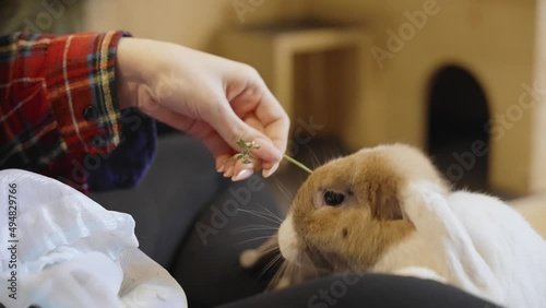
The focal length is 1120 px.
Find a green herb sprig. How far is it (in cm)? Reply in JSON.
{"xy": [253, 146], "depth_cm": 99.4}
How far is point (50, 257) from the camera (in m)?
0.796
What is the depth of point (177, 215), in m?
1.145
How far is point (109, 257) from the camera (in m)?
0.824
